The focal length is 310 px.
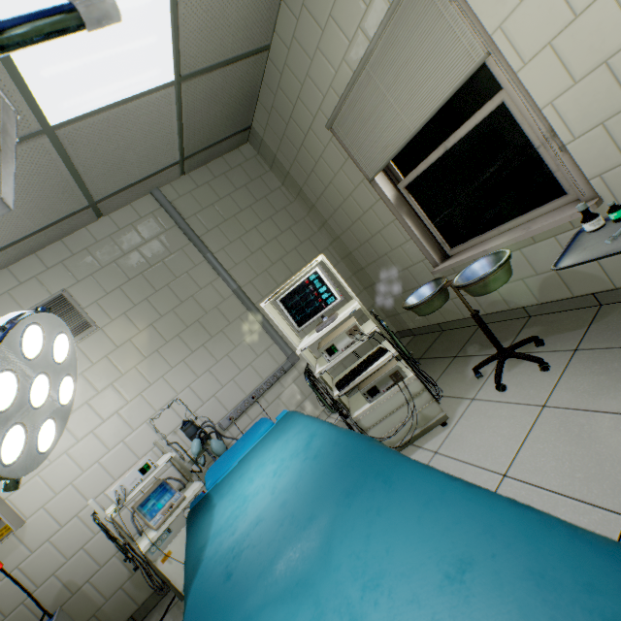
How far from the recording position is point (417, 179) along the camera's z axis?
2.76 m

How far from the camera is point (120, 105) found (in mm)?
2293

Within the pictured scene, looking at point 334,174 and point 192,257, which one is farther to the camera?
point 192,257

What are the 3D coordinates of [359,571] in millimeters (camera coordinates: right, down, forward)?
(104, 555, 659)

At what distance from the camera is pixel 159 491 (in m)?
2.51

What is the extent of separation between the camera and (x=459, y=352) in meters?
2.94

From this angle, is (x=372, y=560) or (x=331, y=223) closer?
(x=372, y=560)

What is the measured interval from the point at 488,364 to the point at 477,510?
220 centimetres

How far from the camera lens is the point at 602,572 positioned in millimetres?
413

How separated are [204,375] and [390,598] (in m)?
3.06

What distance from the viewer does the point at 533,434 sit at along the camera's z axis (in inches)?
67.4

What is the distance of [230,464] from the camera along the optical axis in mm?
1822

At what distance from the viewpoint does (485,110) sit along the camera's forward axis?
6.78 ft

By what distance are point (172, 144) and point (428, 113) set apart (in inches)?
92.6

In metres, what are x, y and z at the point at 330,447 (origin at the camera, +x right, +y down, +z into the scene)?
(0.08, 0.52, 1.18)

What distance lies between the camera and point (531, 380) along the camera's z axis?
204cm

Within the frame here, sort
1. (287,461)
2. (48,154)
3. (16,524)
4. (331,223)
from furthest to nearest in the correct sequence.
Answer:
(331,223) → (16,524) → (48,154) → (287,461)

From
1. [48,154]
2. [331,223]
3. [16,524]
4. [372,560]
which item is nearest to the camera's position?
[372,560]

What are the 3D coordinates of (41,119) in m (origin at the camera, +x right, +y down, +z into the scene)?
(-1.73, -1.22, 1.99)

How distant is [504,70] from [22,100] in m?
2.78

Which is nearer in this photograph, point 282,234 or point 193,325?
point 193,325

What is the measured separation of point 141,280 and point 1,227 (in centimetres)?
111

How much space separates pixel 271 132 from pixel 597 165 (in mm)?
3035
